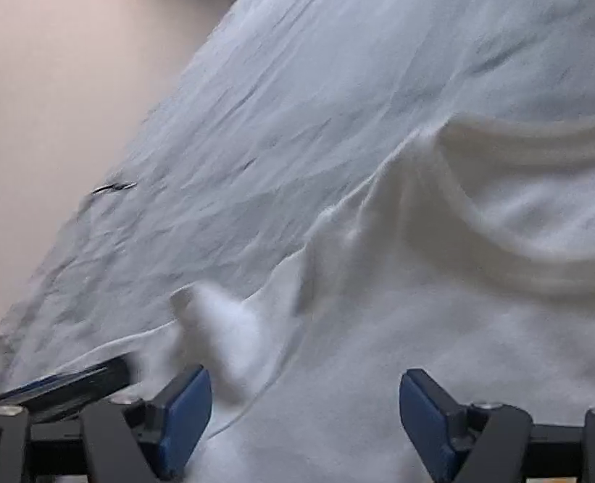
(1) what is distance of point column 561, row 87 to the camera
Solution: Somewhere near 212 millimetres.
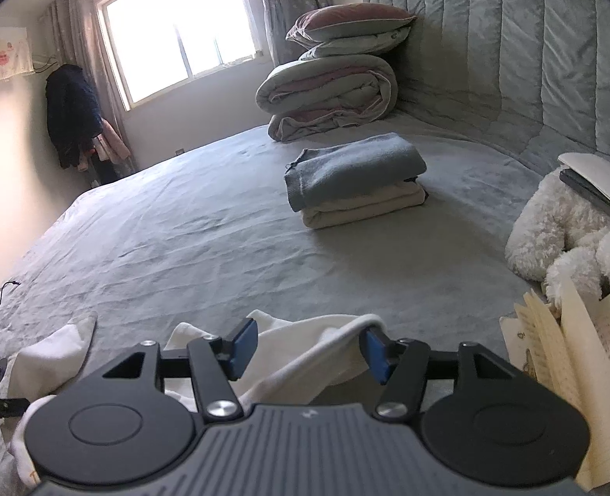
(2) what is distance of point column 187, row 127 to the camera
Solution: Somewhere near 2215 millimetres.
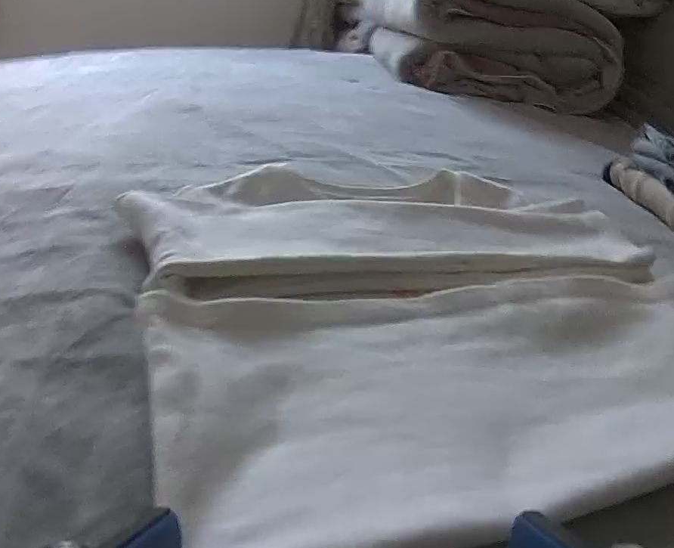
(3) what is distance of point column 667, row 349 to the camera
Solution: Somewhere near 280 millimetres.
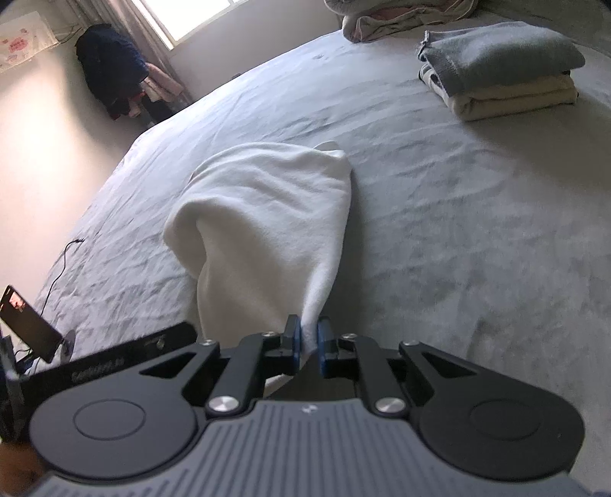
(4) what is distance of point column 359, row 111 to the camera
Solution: Somewhere near 372 millimetres.
